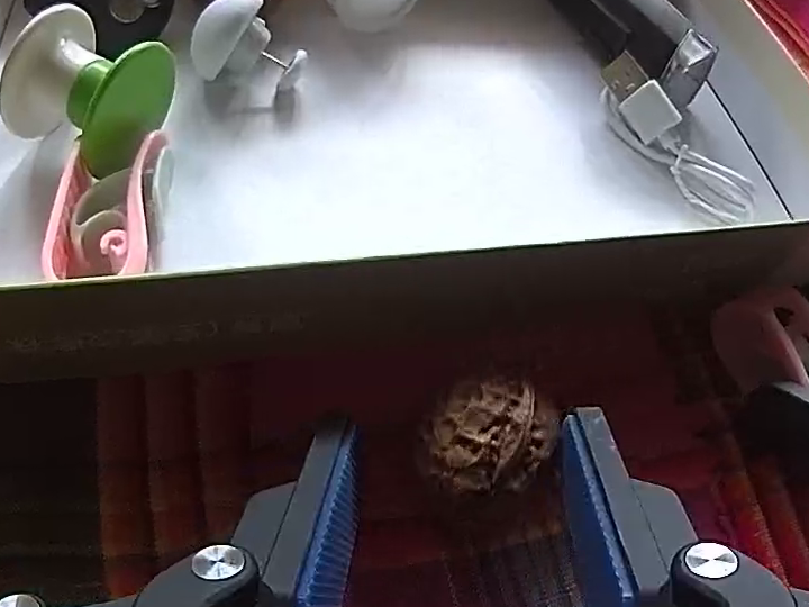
| width across the walnut at [488, 440] | 0.022 m |
| the walnut at [488, 440] depth value | 0.115 m |
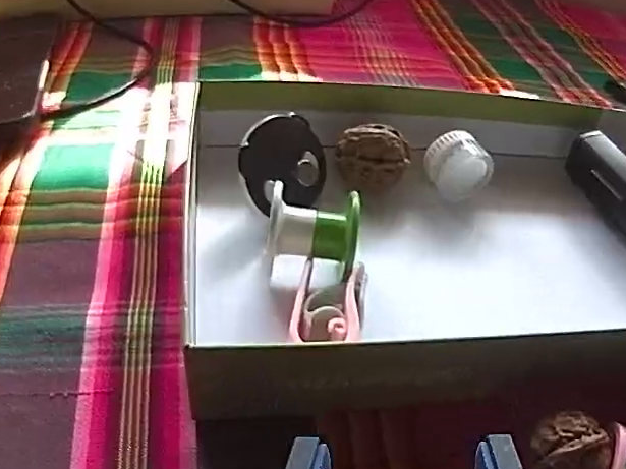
| the cardboard box at [493, 290] depth value | 0.246 m |
